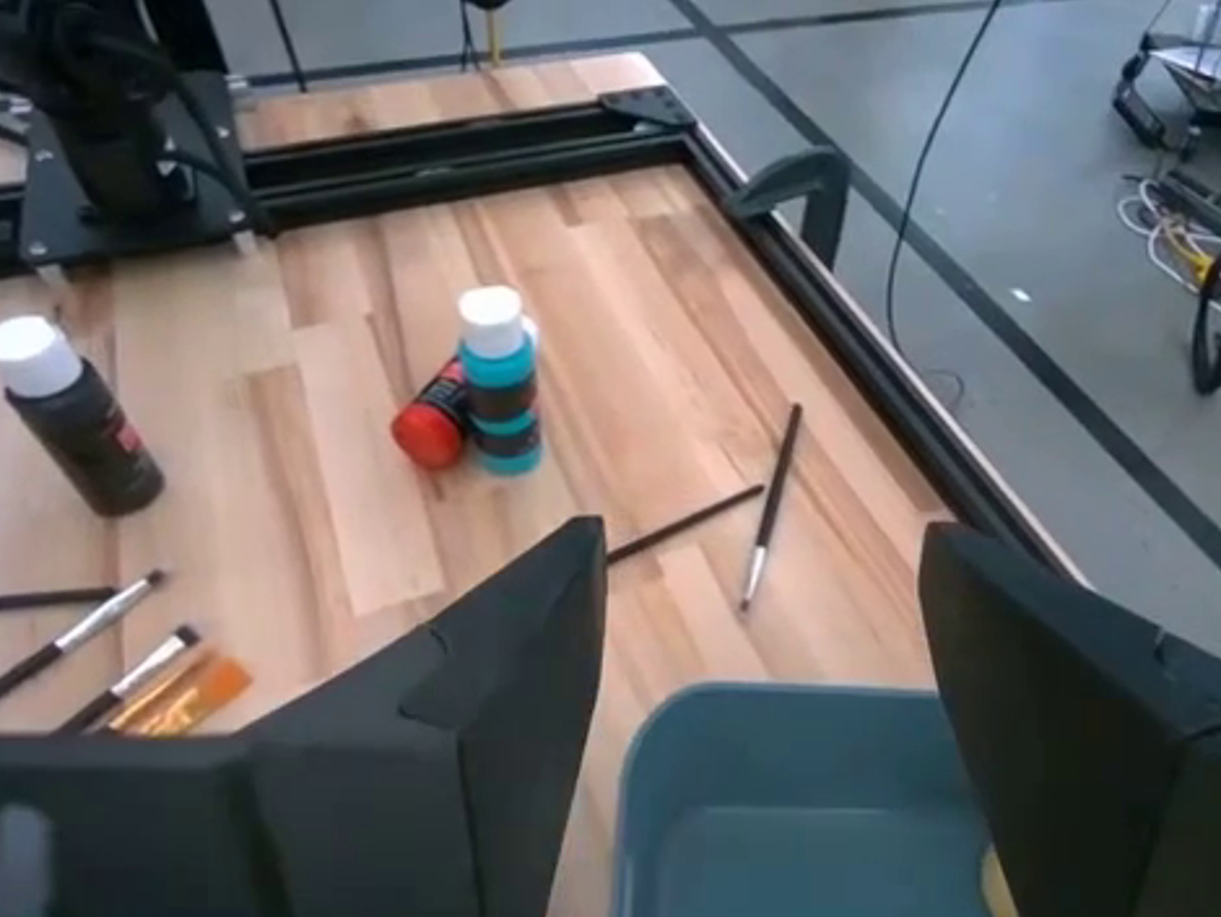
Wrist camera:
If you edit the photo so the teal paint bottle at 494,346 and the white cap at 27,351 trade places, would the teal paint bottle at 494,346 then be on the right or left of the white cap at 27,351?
left
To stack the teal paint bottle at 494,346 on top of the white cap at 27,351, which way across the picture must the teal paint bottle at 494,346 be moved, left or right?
left
